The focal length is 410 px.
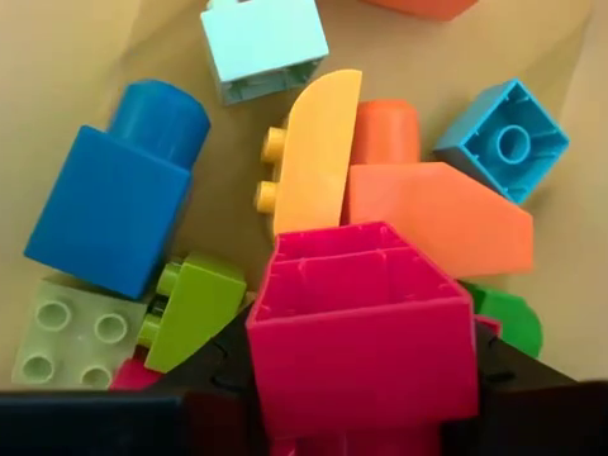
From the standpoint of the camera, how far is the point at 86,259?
0.109 metres

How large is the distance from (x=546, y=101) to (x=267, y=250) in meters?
0.131

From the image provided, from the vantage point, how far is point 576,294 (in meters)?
0.182

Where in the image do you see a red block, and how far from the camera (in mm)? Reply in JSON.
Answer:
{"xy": [361, 322], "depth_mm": 59}

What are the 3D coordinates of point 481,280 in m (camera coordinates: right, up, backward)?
(0.073, -0.022, -0.170)

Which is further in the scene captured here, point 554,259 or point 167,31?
point 554,259

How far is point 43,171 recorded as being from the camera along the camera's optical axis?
13.5cm

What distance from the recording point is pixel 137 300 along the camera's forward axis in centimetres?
12.7

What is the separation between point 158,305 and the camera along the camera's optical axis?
0.129m

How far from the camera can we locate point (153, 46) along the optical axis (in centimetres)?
13.9

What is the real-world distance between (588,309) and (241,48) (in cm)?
18.3

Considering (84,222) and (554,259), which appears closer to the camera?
(84,222)

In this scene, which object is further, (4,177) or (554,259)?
(554,259)

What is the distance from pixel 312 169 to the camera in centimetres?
12.0

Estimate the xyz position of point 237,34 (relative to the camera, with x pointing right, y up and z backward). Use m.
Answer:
(-0.018, 0.053, -0.112)

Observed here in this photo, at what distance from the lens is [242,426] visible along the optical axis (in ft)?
0.185

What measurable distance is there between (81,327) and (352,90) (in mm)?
107
